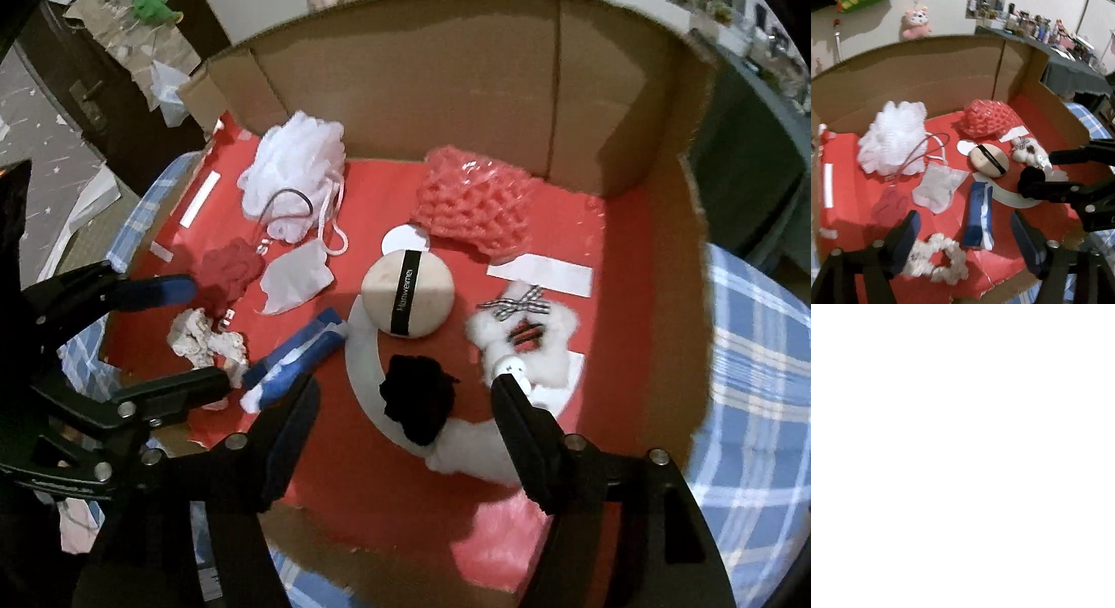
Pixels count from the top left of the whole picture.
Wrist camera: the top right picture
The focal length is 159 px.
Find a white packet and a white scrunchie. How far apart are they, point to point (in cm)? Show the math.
White packet: at (939, 185), depth ≈ 18.1 cm
White scrunchie: at (939, 258), depth ≈ 15.2 cm
Gap across the image ≈ 7.9 cm
Depth gap = 18.1 − 15.2 = 2.9 cm
Distance = √(gap across the image² + depth gap²) = √(7.9² + 2.9²) = 8.4 cm
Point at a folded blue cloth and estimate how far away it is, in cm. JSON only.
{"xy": [977, 216], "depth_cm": 16.3}
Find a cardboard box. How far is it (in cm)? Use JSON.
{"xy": [913, 77], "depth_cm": 17.4}
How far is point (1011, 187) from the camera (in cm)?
20.5
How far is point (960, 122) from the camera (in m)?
0.231
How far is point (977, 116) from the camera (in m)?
0.206
